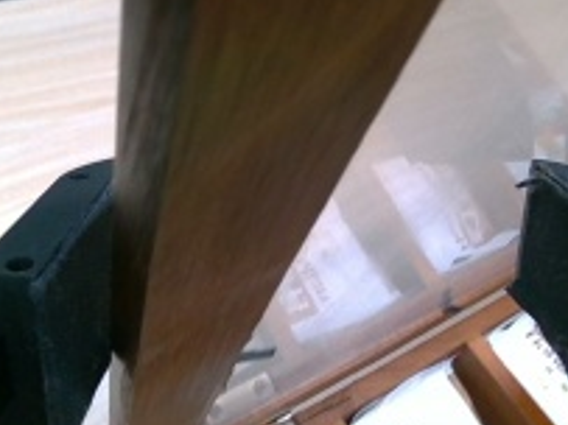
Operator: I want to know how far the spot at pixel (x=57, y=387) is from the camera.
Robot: 0.073 m
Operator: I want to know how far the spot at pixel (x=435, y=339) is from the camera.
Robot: 0.220 m
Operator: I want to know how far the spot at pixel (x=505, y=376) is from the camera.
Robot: 0.216 m
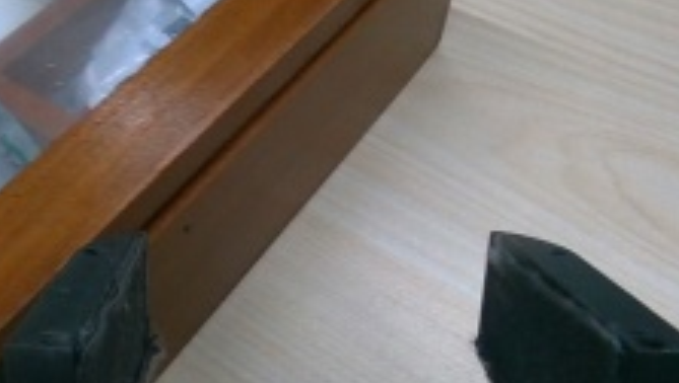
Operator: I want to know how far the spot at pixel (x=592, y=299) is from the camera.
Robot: 0.076 m
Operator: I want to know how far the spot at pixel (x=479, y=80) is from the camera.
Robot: 0.232 m
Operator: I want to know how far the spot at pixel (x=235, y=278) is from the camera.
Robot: 0.174 m
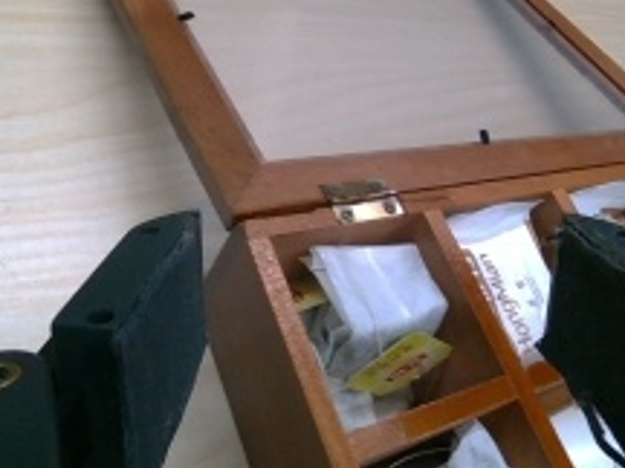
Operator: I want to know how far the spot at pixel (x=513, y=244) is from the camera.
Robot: 0.230 m
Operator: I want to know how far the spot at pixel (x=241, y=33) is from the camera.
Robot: 0.286 m
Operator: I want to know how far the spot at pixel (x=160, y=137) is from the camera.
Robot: 0.239 m
